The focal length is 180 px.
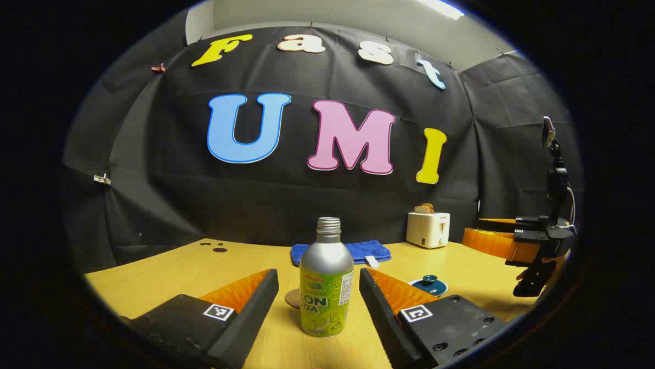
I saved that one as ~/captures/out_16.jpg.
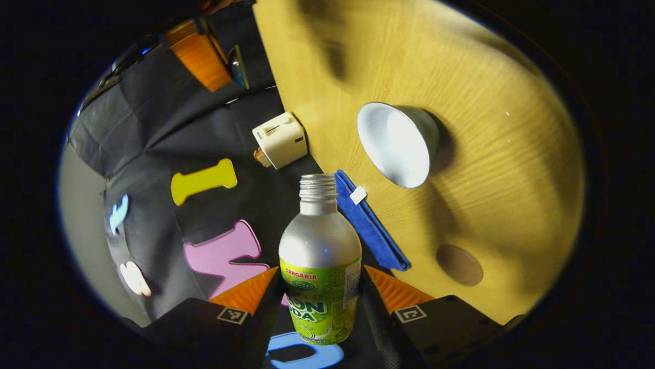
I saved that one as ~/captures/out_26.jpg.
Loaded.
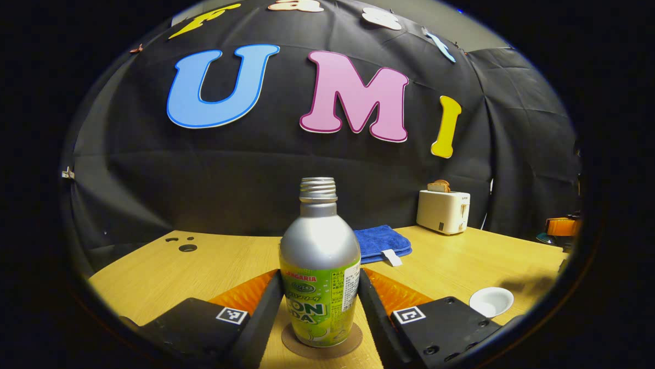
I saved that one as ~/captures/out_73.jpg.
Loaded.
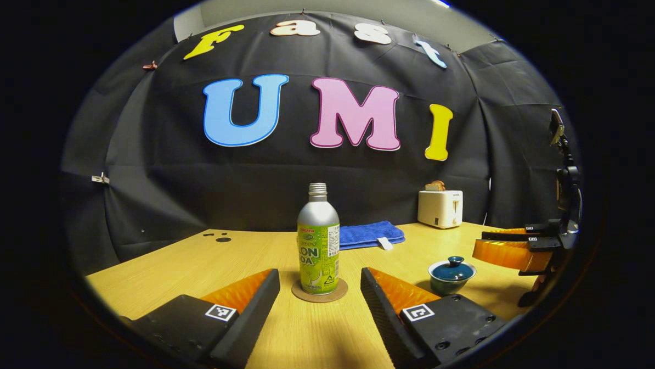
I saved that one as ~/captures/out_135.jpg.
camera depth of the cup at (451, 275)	6.3 inches
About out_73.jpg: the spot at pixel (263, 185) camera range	19.0 inches
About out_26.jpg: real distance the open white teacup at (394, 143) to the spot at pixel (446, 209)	3.8 inches
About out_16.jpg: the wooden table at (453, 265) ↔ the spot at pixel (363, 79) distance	36.4 inches
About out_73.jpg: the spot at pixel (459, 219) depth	17.3 inches
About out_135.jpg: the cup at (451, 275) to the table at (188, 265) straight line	18.8 inches
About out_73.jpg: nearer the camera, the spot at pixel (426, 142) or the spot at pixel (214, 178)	the spot at pixel (214, 178)
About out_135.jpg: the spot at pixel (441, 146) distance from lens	28.7 inches
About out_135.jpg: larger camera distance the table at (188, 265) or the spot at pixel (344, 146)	the spot at pixel (344, 146)
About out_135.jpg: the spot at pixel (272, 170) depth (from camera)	23.0 inches
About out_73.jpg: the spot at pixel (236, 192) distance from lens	18.5 inches
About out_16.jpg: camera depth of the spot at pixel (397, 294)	3.5 inches
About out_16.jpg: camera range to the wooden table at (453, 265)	14.9 inches
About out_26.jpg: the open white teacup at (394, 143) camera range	4.6 inches
